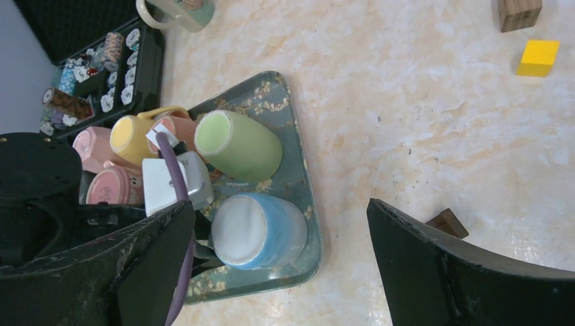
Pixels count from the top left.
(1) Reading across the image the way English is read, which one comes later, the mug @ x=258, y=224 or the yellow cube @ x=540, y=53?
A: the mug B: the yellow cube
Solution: B
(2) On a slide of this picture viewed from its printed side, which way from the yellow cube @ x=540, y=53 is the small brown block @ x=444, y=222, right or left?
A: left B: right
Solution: A
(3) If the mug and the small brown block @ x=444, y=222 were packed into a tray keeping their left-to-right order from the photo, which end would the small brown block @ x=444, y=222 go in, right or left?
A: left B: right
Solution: B
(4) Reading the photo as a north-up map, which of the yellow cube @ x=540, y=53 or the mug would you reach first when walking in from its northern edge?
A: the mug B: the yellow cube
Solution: B
